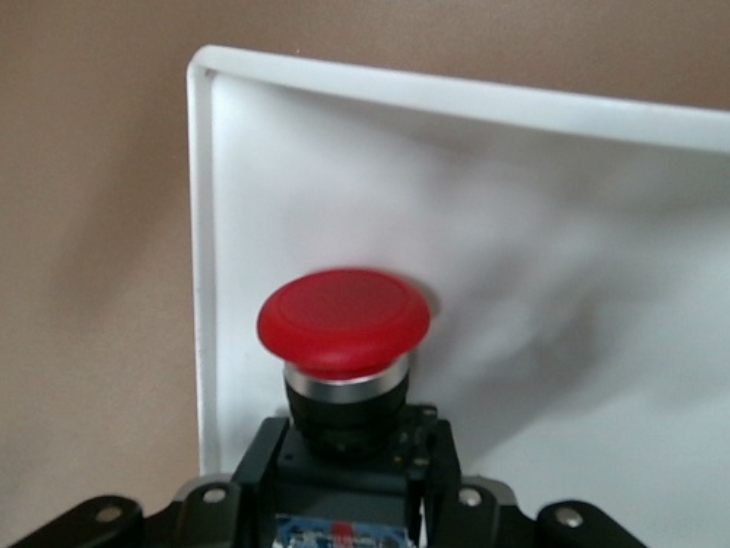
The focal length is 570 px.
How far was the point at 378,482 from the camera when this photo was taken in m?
0.13

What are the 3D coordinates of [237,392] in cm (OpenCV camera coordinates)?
(-3.8, 3.5, 17.2)

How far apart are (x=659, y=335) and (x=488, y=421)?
5.5cm

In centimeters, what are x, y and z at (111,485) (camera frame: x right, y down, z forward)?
(-16.9, 14.1, 39.2)

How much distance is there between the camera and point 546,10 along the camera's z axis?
0.785 feet

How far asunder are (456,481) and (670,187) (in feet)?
0.27

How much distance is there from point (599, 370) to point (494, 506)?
5.7cm

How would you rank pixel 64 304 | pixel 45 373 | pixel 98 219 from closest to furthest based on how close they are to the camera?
pixel 98 219 → pixel 64 304 → pixel 45 373

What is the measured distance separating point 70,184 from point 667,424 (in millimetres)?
305

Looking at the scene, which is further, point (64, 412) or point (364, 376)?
point (64, 412)

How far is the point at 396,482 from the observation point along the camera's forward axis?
12.9 cm

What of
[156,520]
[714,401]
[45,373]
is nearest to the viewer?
[156,520]

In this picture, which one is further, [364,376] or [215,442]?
[215,442]

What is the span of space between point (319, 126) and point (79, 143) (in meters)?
0.22

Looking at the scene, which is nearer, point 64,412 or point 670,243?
point 670,243

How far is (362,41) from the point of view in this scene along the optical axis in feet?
0.85

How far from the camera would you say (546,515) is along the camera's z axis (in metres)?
0.11

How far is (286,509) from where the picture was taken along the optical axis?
0.14m

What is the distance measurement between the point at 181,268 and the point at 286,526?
210mm

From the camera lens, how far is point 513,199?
0.14m

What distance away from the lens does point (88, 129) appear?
11.75 inches

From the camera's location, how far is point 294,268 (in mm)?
154

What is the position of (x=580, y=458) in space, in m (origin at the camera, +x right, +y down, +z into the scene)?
(0.063, 0.054, 0.164)
